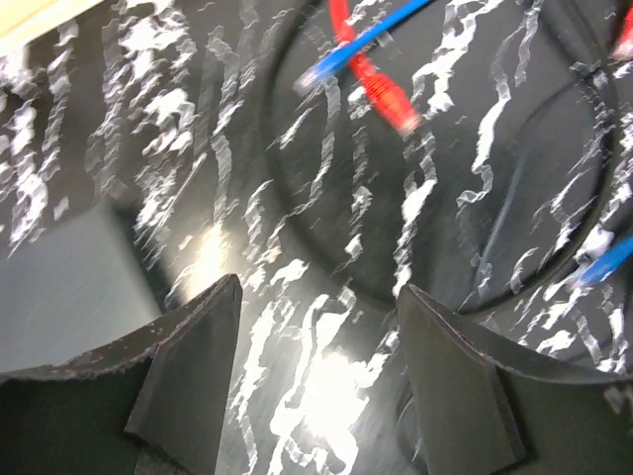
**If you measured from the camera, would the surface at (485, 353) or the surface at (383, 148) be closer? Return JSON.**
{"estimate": "surface at (485, 353)"}

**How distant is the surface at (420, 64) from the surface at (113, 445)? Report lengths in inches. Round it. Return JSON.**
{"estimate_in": 11}

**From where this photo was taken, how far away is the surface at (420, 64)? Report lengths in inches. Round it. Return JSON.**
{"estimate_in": 10}

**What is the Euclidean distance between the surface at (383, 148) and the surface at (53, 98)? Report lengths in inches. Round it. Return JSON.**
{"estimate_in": 10}

